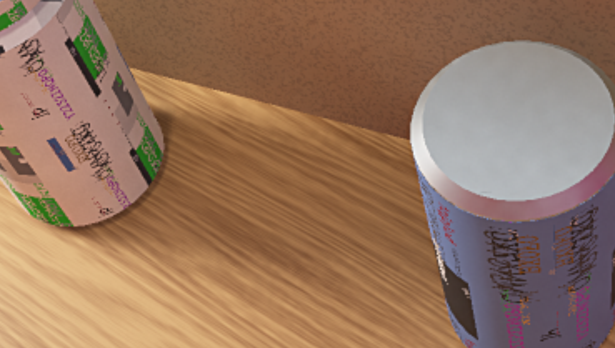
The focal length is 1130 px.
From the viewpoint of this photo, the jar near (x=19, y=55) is forty centimetres away.
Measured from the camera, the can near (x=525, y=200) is thirty-two centimetres away.
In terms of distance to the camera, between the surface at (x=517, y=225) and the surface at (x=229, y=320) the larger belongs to the surface at (x=229, y=320).
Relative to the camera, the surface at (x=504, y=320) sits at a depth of thirty-eight centimetres.
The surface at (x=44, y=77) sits forty-one centimetres from the camera.
